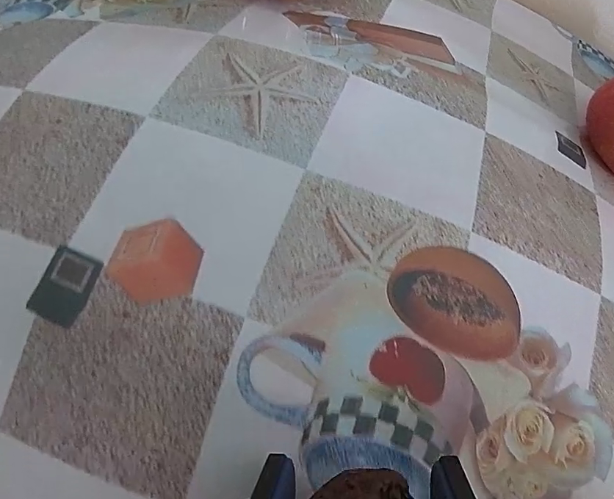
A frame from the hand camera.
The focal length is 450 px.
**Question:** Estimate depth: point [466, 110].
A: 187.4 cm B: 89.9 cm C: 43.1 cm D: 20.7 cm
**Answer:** D

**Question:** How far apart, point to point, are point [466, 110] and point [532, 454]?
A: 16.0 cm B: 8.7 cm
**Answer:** A

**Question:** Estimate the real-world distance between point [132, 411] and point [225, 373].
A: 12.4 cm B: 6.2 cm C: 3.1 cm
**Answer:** C

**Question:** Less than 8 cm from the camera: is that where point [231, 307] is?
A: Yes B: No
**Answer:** B

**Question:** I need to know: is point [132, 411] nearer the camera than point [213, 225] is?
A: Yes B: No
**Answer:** A

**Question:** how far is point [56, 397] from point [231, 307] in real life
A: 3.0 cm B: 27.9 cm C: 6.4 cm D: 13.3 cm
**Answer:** C

